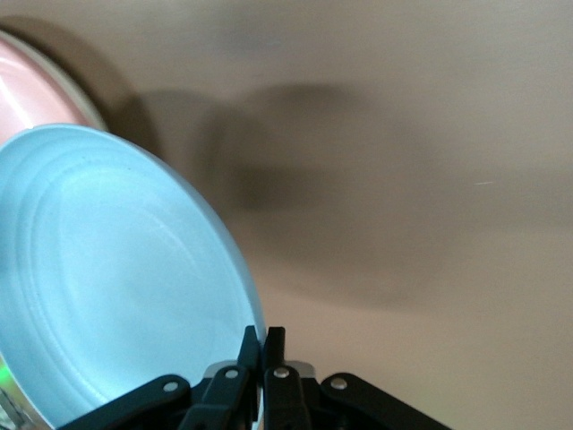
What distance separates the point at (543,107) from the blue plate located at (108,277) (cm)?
approx. 28.0 cm
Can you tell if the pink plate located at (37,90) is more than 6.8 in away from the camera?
yes
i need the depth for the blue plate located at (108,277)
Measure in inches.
approx. 8.2 in
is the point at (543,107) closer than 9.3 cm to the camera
no
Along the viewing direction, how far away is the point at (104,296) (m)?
approx. 0.215 m
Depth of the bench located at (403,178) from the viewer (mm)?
approx. 251 mm
